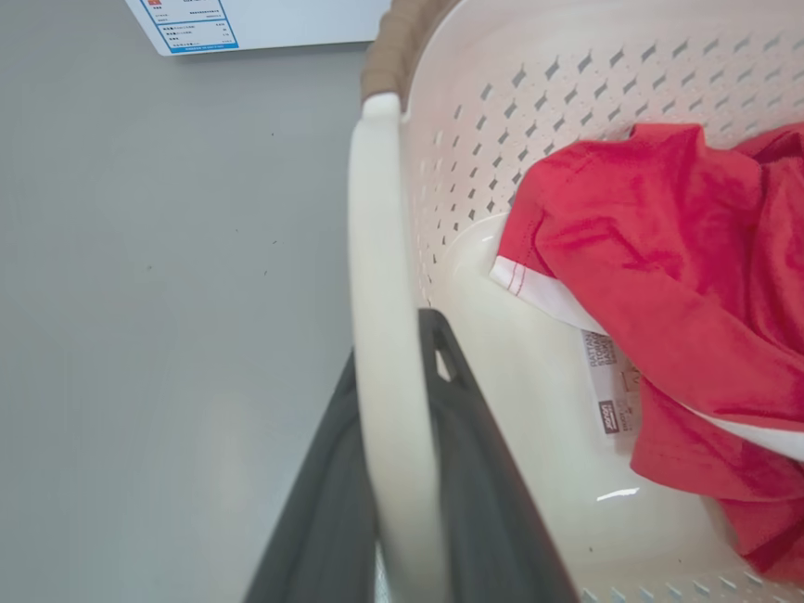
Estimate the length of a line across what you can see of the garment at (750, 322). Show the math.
Physical span ≈ 19.5 cm
Edges: (750, 139), (750, 561)
Span in pixels = 561 - 139 = 422 px
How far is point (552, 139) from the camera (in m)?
0.212
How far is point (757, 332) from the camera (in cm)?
19.6
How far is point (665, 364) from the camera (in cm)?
19.5
